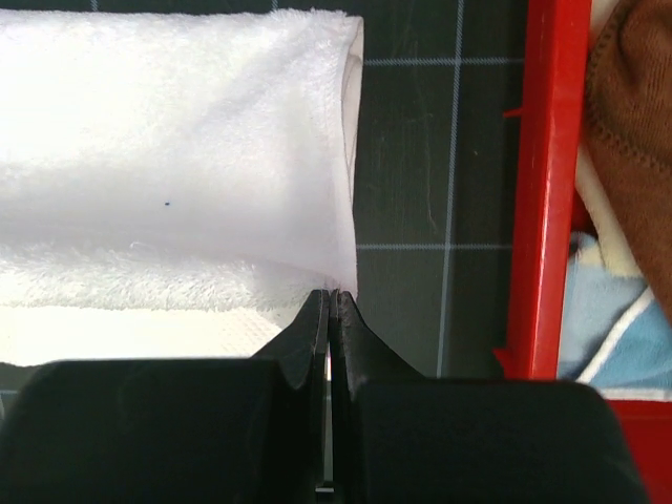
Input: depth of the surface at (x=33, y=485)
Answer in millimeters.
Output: 29 mm.
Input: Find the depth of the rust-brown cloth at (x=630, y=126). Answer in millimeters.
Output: 190 mm.
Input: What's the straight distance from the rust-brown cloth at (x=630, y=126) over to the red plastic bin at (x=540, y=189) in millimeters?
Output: 59 mm.
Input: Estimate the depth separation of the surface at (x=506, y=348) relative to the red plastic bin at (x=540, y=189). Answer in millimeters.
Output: 82 mm.
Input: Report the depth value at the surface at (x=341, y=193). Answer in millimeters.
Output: 188 mm.
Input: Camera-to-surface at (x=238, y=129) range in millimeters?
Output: 203 mm.
